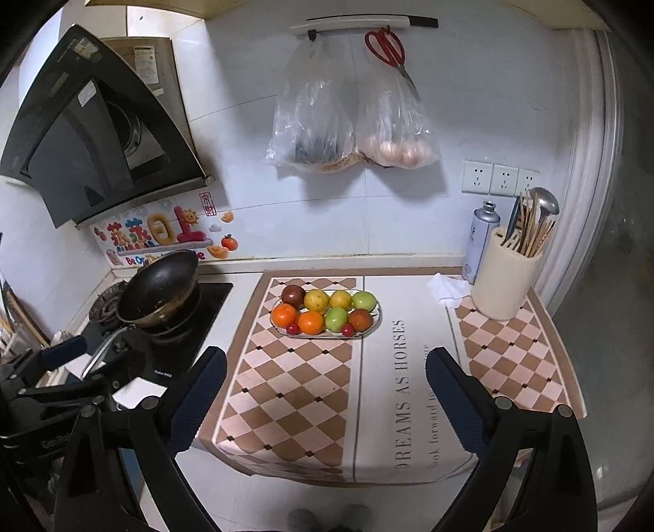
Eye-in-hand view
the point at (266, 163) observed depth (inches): 23.2
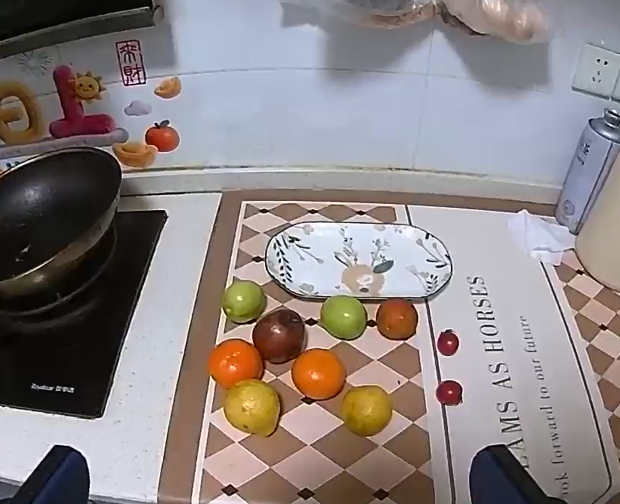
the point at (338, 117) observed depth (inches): 29.4
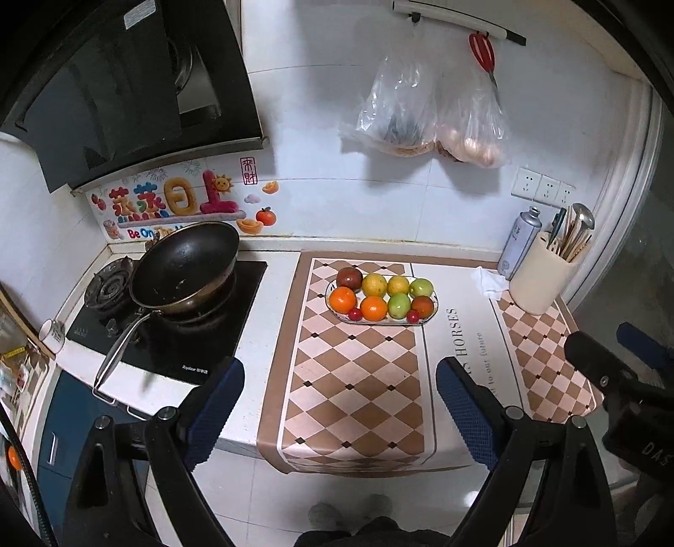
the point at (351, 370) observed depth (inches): 19.8
